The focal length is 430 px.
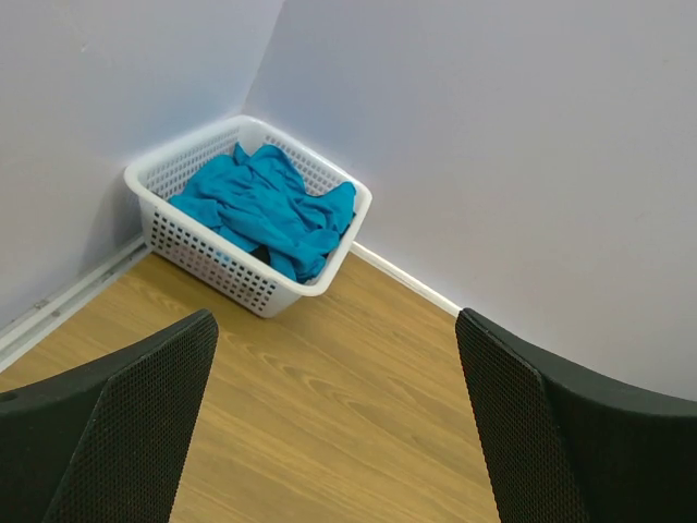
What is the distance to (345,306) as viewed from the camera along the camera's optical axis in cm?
66.2

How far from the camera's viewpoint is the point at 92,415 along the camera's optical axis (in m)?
0.079

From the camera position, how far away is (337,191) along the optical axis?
0.665m

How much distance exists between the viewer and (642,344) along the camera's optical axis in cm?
80.2

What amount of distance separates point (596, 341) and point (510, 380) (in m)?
0.847

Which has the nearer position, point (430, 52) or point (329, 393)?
point (329, 393)

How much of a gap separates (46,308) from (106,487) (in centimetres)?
47.4

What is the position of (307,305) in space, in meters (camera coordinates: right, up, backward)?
(-0.064, -0.055, -0.620)

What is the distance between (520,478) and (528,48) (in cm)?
64.6

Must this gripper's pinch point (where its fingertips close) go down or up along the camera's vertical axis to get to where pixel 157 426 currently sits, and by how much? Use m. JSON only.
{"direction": "down", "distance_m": 0.023}

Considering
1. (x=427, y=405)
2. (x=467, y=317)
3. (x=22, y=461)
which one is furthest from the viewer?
(x=427, y=405)

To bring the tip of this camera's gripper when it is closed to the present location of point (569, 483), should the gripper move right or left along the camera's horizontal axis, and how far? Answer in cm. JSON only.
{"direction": "right", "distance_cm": 4.4}

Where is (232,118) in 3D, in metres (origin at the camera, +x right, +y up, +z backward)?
(-0.194, 0.243, -0.689)

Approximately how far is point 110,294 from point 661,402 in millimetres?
512

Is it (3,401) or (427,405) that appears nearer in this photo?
(3,401)

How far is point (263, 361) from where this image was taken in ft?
1.672

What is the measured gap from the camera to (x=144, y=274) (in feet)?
1.677

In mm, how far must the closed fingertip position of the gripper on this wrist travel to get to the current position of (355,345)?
471

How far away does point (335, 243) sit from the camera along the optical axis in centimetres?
57.8

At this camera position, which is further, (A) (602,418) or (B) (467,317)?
(B) (467,317)

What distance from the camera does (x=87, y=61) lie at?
35.7 cm

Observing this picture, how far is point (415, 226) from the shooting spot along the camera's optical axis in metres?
0.776

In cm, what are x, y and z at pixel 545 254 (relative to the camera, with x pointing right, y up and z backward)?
(34.1, 2.3, -74.8)

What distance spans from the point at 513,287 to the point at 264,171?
0.495m

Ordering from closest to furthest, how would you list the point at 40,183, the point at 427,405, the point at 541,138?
the point at 40,183, the point at 427,405, the point at 541,138

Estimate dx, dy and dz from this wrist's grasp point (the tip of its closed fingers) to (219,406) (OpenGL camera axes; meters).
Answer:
(-0.132, -0.128, -0.291)

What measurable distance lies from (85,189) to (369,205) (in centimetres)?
45.7
